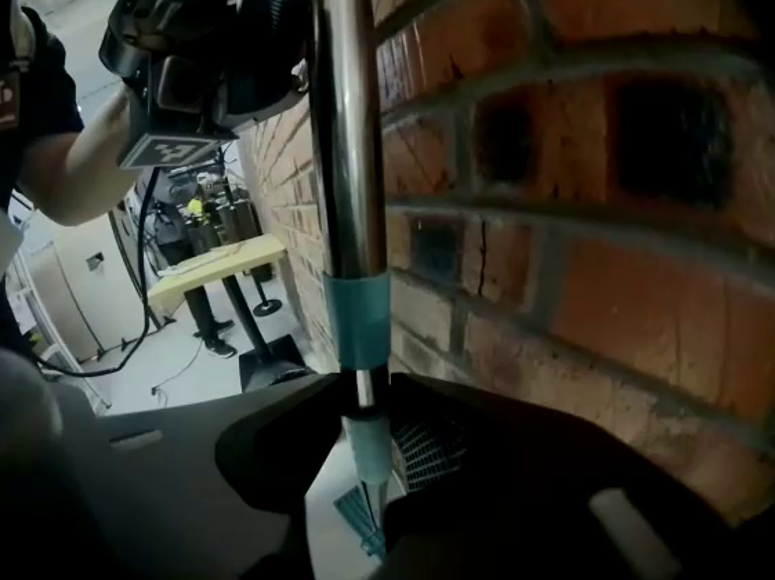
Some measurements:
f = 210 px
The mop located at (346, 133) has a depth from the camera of 6.4 centimetres.
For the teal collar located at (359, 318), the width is 2.6 centimetres.
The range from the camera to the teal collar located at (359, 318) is 8.6 centimetres.
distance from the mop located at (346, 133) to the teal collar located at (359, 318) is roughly 7.1 centimetres
